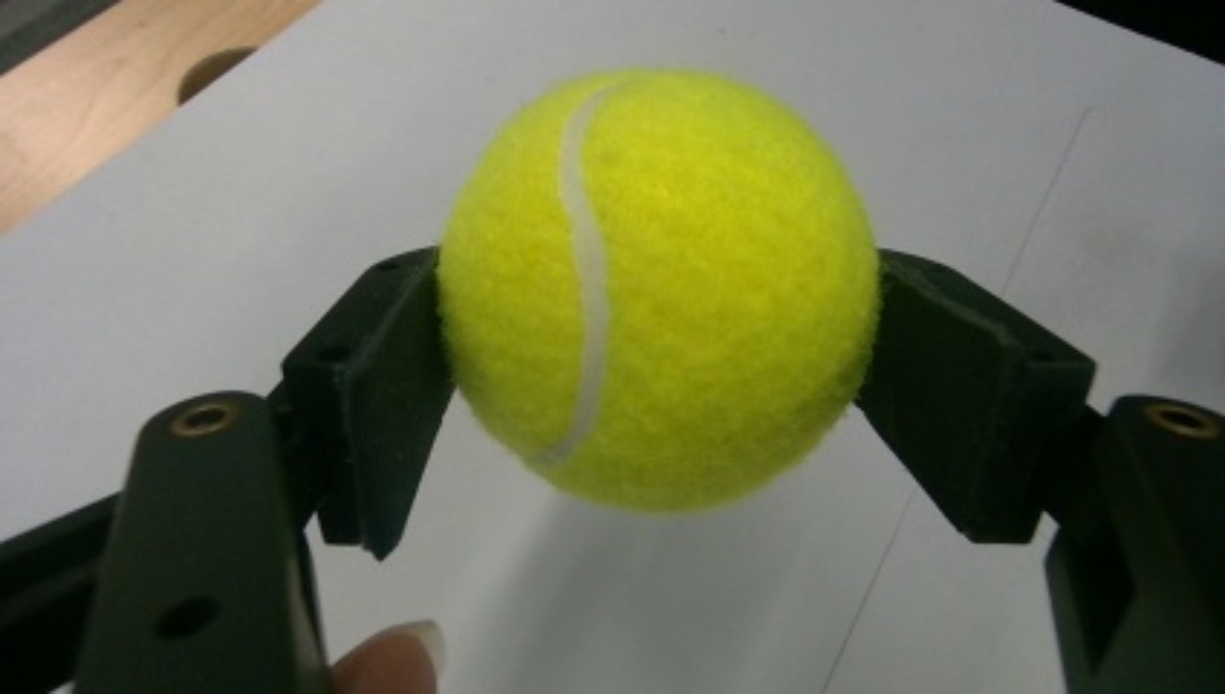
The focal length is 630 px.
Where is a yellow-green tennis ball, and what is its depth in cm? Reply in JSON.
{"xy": [657, 261], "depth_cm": 8.1}
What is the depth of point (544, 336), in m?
0.086
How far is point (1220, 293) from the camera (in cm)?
22.7
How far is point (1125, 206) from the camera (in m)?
0.243
